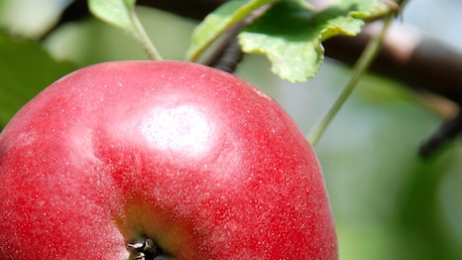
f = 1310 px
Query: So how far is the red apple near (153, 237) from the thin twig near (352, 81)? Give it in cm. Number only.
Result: 6.9
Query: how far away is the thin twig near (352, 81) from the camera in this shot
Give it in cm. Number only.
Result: 28.7
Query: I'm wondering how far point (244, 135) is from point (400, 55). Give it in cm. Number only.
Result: 11.2
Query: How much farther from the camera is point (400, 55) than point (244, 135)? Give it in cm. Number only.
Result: 9.8
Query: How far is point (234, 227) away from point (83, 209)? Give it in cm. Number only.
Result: 2.8
